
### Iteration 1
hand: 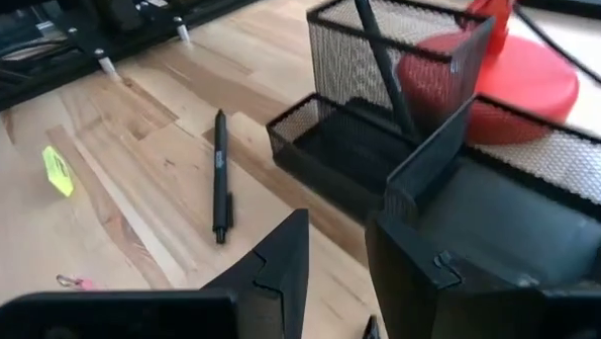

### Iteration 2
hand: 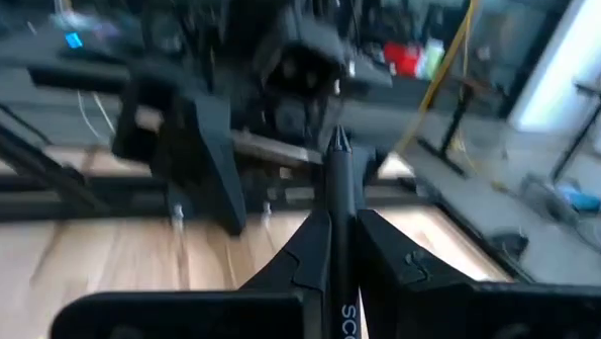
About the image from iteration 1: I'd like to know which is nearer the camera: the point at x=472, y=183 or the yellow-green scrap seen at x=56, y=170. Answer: the point at x=472, y=183
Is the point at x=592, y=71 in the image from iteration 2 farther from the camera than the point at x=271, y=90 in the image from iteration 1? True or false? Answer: true
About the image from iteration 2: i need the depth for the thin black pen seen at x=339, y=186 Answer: about 105 millimeters
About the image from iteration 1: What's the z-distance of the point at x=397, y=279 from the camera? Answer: about 77 millimeters
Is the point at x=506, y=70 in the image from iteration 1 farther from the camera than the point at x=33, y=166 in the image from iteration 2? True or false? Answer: false
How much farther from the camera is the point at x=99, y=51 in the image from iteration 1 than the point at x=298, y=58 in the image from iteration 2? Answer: 185 millimeters
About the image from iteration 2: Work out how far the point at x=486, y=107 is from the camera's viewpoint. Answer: about 4342 millimeters
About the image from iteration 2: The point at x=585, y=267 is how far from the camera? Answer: about 1997 millimeters
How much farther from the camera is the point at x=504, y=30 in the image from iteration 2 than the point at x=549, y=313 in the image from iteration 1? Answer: 3674 millimeters
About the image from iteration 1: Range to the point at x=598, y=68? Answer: about 301 millimeters
